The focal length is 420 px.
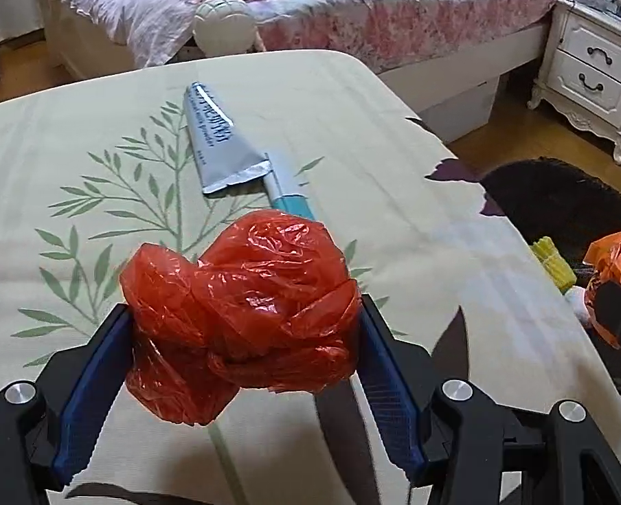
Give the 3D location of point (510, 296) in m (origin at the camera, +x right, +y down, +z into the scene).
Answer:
(0.113, 0.027, 0.219)

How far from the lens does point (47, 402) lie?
0.216 feet

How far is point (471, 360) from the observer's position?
0.189 m

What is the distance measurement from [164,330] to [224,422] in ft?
0.254

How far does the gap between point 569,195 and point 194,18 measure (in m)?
0.557

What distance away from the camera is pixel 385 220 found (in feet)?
0.805

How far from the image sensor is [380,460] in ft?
0.504

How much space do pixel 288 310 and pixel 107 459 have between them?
10.8 cm

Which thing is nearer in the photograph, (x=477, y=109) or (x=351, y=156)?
(x=351, y=156)

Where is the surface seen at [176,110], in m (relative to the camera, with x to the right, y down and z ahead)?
(-0.105, -0.112, 0.309)

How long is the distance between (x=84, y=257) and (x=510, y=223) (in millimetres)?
261

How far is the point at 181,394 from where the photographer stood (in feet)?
0.328

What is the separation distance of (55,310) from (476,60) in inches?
52.81

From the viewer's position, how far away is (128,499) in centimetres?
13.0

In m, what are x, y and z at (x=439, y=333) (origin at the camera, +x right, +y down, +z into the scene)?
(0.063, 0.040, 0.197)

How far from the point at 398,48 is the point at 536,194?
23.15 inches

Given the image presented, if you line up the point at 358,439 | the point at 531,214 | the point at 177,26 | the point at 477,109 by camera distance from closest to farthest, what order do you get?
the point at 358,439
the point at 531,214
the point at 177,26
the point at 477,109

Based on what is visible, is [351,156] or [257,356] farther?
[351,156]

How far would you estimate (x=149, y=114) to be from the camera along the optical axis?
30.6 cm

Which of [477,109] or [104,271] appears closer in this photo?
[104,271]

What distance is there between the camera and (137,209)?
23.2 centimetres

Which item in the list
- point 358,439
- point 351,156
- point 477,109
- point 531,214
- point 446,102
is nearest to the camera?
point 358,439

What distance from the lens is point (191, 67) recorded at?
36.6 cm
